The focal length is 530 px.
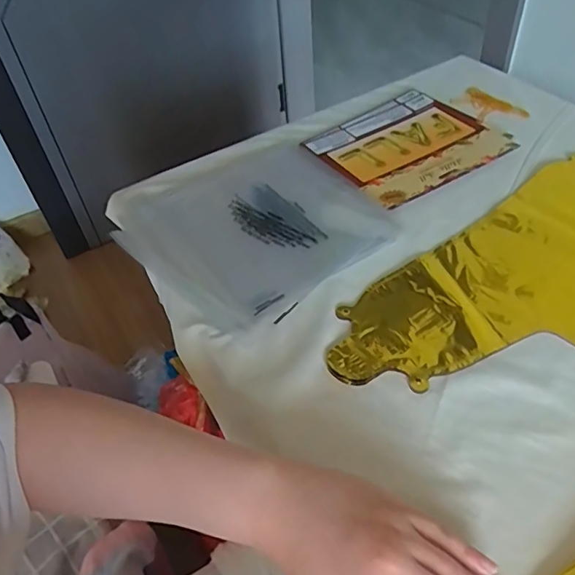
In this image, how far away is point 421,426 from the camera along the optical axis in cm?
39.2

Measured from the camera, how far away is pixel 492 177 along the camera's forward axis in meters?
0.589

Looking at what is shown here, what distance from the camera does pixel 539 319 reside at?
452 millimetres

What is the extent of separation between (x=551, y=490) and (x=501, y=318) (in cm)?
14.9

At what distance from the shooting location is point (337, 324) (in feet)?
1.516

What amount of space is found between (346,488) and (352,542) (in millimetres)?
34

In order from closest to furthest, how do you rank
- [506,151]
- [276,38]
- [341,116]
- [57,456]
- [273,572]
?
1. [57,456]
2. [273,572]
3. [506,151]
4. [341,116]
5. [276,38]

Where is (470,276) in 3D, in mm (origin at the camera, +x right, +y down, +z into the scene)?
(169, -10, 492)

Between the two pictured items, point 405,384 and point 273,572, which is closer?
point 405,384

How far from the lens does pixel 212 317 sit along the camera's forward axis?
0.473 m

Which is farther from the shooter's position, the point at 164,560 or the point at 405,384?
the point at 164,560

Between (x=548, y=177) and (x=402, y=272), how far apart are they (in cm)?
22.0

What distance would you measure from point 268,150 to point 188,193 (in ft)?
0.414

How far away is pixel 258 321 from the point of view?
462mm

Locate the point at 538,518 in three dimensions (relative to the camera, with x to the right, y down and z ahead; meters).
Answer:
(0.163, 0.150, 0.343)

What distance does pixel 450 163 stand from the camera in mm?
607

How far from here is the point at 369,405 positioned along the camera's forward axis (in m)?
0.405

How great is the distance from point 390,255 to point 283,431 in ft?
0.675

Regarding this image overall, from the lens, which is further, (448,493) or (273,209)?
(273,209)

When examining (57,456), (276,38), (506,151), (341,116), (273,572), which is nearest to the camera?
(57,456)

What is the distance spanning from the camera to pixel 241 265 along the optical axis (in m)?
0.511

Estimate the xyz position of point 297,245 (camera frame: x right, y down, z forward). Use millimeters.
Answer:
(10, -41, 520)
